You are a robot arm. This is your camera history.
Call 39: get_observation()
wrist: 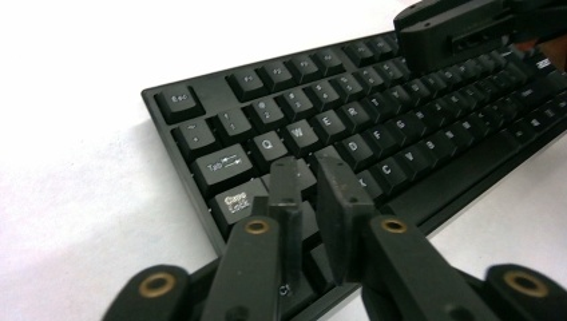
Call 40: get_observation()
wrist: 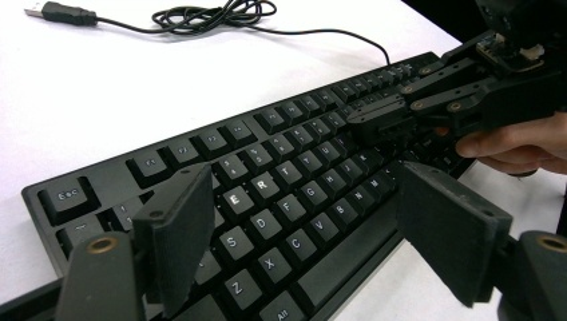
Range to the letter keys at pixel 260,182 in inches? 6.6
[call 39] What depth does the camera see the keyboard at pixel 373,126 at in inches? 6.6
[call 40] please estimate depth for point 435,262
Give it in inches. 3.3
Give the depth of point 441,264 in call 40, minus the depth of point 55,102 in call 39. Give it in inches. -2.6
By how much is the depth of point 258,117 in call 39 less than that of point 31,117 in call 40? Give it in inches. 0.9
